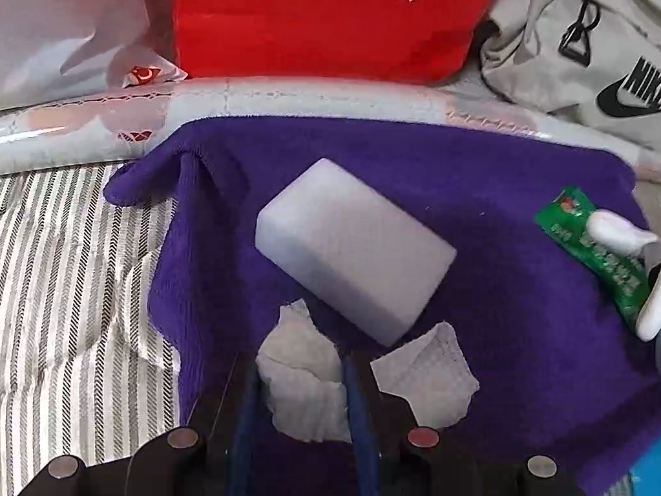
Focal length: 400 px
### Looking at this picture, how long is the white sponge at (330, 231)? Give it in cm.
7.9

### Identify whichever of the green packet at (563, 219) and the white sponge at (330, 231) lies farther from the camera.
green packet

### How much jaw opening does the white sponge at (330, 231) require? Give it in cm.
5.5

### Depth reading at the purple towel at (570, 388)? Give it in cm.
17.8

